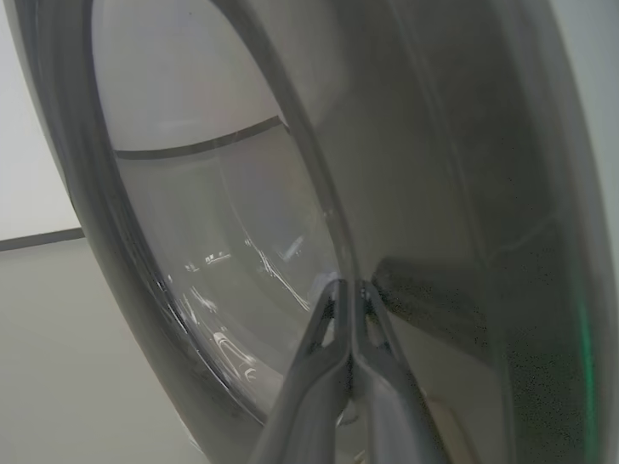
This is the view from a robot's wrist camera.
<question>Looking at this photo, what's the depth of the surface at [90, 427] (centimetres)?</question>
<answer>71.2 cm</answer>
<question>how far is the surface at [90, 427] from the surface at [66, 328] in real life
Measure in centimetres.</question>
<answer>36.5 cm</answer>
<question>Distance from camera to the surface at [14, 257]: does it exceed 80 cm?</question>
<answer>yes</answer>
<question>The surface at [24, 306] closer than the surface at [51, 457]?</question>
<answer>no</answer>
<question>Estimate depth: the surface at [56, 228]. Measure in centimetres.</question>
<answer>129.5 cm</answer>
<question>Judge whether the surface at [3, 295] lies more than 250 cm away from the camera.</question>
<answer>no</answer>
